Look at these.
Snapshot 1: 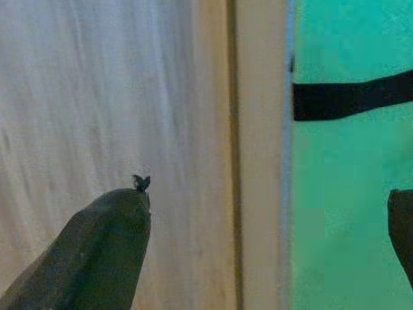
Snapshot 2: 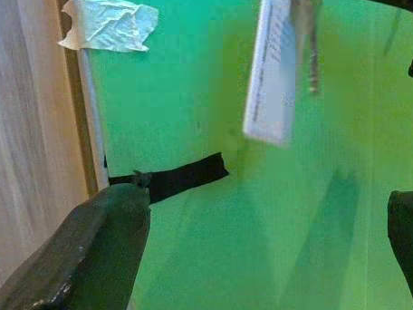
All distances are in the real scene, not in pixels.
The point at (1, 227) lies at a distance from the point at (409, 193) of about 382 millimetres.
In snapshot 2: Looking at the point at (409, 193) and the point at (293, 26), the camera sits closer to the point at (409, 193).
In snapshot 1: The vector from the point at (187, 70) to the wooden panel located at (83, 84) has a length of 97 millimetres.
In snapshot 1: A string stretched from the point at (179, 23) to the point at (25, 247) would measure 297 millimetres.
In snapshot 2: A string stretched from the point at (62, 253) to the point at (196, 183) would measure 146 millimetres.
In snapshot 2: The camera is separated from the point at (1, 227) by 373 millimetres.
